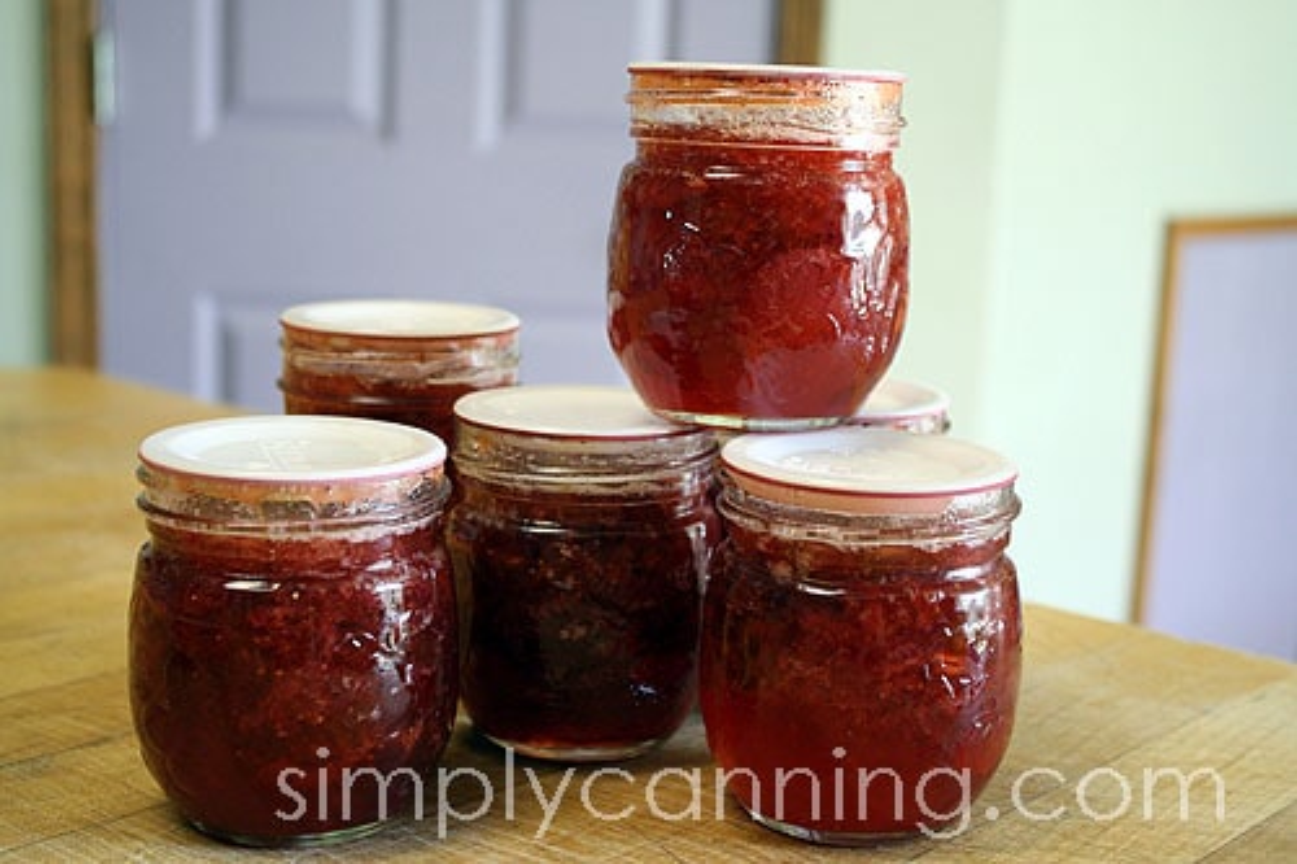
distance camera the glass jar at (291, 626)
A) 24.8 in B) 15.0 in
A
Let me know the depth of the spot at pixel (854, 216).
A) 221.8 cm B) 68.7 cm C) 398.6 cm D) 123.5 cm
B
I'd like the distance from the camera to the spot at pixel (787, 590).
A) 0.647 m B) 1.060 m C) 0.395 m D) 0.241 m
A
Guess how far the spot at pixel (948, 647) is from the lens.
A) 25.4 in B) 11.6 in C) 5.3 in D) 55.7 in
A
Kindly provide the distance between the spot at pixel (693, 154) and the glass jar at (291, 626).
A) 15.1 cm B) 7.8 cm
A
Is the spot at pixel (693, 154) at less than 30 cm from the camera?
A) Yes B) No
B
